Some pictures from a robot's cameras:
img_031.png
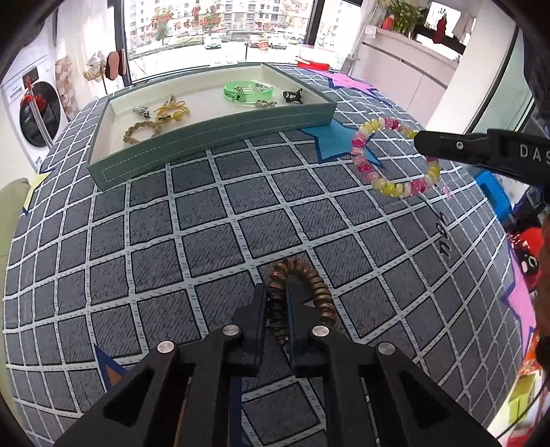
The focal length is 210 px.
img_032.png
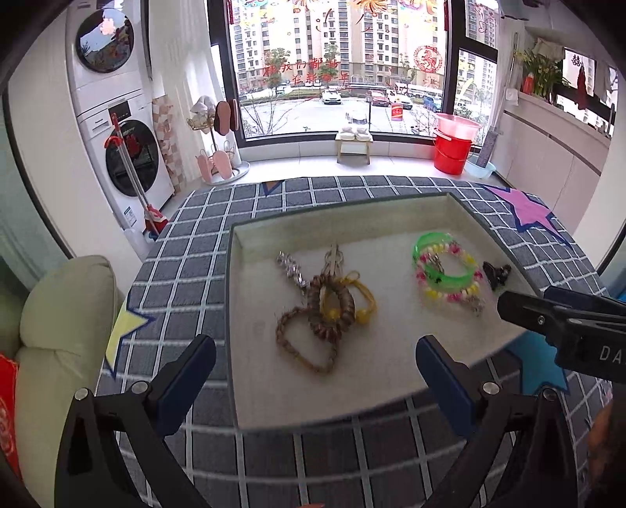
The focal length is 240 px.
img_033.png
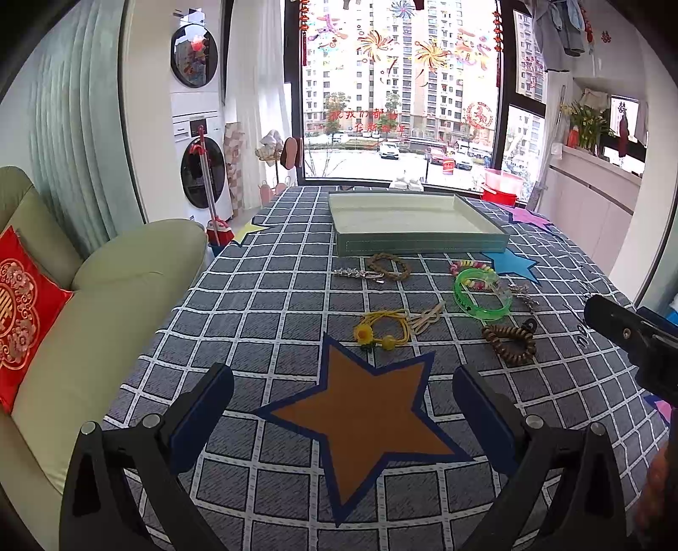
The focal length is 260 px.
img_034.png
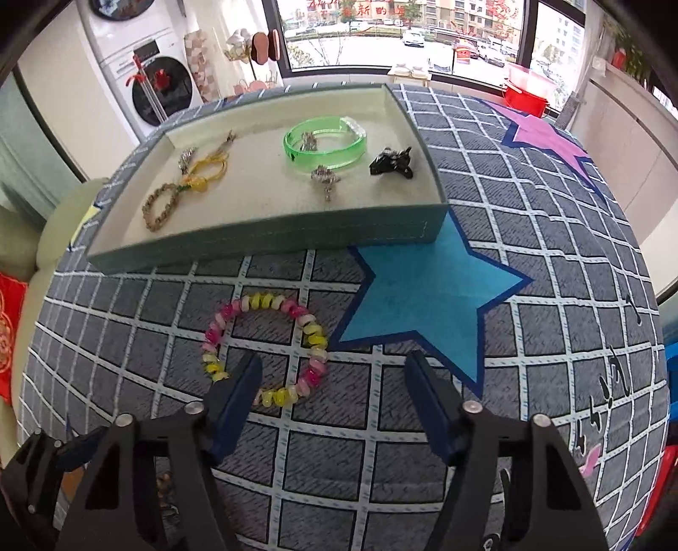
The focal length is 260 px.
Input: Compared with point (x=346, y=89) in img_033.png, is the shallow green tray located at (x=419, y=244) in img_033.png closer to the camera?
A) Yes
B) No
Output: A
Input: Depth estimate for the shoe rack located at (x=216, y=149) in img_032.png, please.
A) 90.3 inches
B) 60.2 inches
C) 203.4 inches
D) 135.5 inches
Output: B
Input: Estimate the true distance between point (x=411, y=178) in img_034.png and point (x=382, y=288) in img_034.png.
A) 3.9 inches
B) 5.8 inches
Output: A
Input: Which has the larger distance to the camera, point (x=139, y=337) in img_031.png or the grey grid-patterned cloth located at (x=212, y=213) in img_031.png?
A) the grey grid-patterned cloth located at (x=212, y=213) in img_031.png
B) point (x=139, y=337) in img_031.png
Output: A
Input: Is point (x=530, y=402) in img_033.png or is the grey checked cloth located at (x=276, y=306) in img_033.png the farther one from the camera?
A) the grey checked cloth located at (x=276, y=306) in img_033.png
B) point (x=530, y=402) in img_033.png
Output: A
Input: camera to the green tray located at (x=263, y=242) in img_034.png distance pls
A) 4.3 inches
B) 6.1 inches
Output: B
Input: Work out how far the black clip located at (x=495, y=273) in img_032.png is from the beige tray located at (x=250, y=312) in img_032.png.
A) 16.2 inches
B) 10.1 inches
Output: B
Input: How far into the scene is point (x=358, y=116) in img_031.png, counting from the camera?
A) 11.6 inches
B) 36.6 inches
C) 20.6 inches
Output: A
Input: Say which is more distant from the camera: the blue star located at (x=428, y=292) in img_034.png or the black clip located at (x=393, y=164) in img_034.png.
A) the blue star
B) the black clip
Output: B
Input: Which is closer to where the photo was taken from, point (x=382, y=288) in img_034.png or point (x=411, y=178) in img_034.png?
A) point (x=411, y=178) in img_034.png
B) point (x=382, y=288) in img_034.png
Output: B
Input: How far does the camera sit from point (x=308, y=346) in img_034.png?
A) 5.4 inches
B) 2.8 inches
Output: A
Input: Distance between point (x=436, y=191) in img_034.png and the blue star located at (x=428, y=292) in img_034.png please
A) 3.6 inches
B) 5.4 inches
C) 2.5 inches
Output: C
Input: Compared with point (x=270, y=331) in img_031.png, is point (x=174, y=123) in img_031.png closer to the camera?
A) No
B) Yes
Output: A
